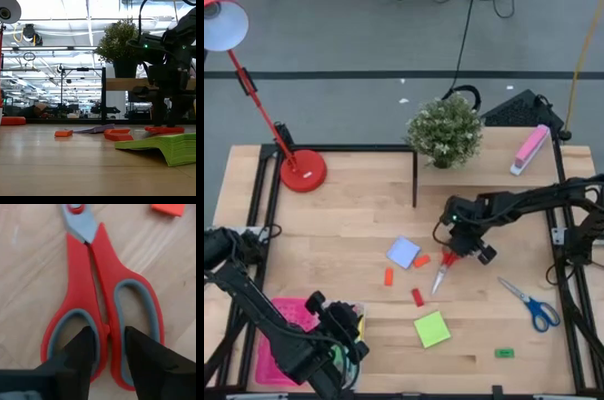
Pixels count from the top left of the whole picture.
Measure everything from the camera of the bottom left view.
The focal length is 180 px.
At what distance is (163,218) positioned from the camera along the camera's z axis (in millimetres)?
89

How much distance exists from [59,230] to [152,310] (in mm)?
61

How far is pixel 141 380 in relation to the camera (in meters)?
0.079

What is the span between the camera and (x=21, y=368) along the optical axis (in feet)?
0.282

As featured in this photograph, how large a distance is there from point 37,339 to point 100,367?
35mm

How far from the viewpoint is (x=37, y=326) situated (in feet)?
0.281

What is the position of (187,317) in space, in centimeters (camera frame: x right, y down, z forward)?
(4.6, 0.8, 9.2)

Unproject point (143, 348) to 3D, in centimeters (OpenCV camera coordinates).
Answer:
(2.0, 2.0, 7.6)

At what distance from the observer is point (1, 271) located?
8.3cm

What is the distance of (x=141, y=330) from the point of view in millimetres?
94

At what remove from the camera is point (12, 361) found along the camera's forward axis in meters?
0.085

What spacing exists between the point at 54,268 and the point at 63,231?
0.019 meters

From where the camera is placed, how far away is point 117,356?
92 millimetres
